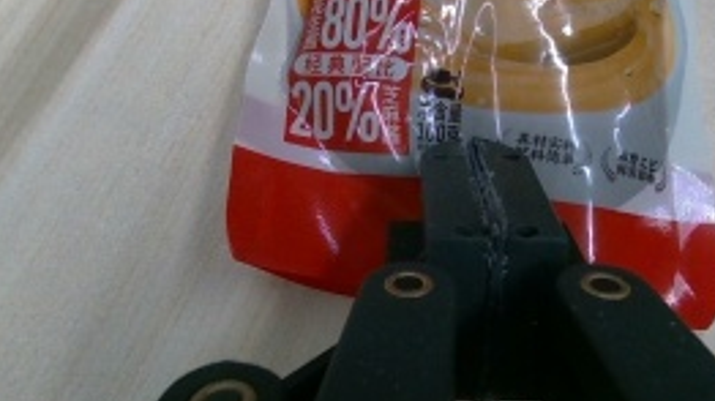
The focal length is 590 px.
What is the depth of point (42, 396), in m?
0.097
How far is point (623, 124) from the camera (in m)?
0.108
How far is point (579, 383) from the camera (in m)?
0.064
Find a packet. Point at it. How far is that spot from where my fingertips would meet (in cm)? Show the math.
Where the fingertips would meet: at (468, 192), depth ~ 11.4 cm
Packet: at (478, 15), depth ~ 10.6 cm
Ahead = object depth - fingertip depth = 10.6 - 11.4 = -0.8 cm
Right of the fingertips ~ 0.1 cm
Down from the fingertips ~ -3.2 cm
Distance = sqrt(ahead**2 + right**2 + down**2) = sqrt((-0.8)**2 + 0.1**2 + (-3.2)**2) = 3.3 cm
